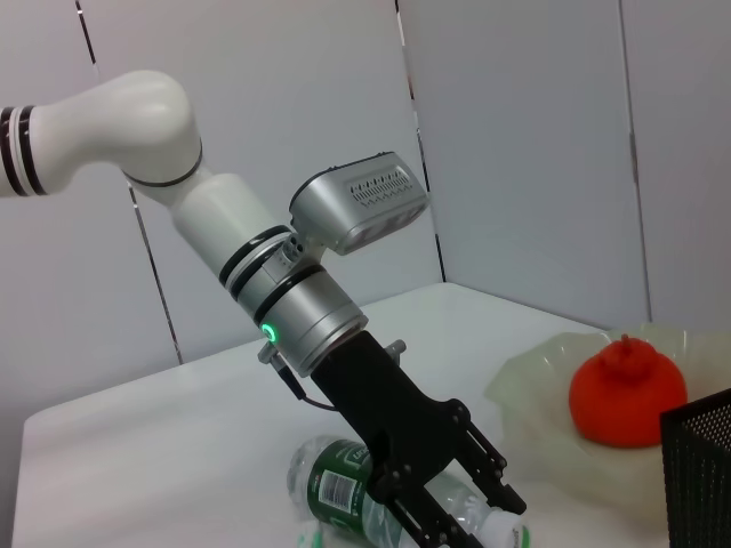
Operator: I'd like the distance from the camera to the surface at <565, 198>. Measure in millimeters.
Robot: 767
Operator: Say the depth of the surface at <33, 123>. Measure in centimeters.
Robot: 41.9
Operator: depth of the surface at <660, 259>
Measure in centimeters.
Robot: 66.8
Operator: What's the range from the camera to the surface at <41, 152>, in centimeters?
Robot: 41.9
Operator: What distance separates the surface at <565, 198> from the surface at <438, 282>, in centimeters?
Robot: 34.4
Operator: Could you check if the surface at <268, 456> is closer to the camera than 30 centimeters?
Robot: No.
